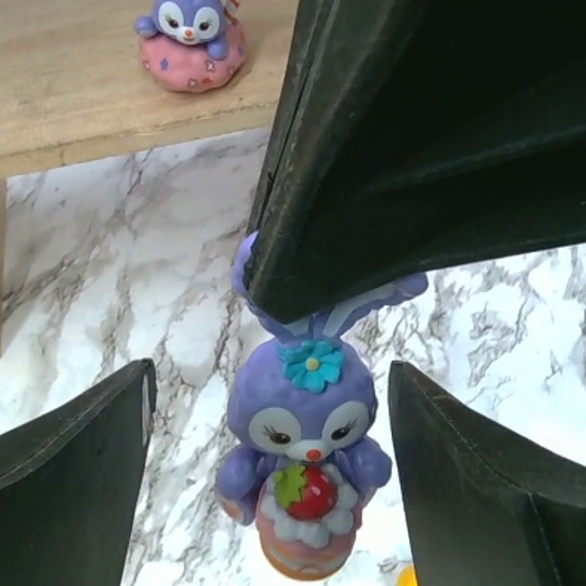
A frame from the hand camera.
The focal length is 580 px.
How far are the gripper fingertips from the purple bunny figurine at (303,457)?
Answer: 0.9 in.
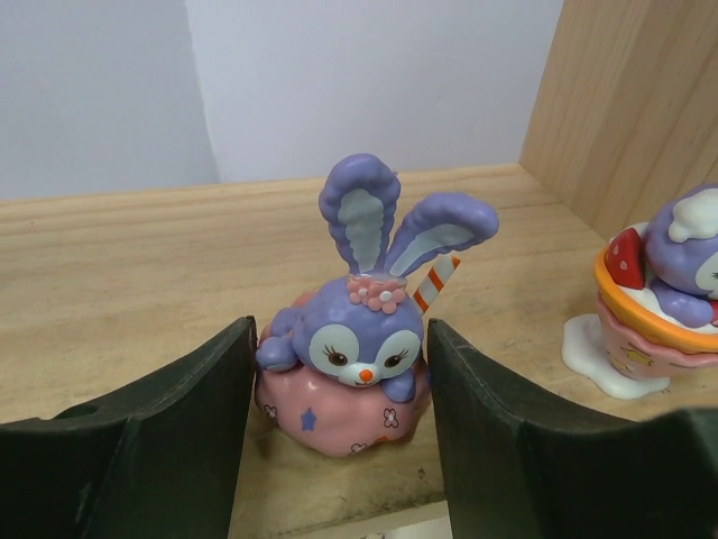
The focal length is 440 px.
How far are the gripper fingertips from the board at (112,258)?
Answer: 5.0 in.
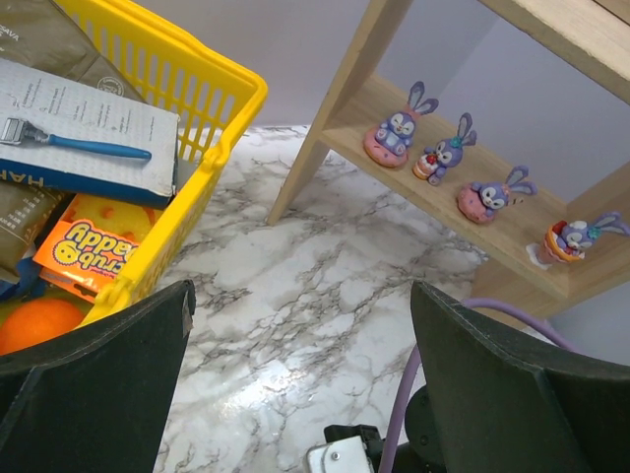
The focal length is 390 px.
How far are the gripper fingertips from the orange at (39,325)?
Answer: 13.8 in.
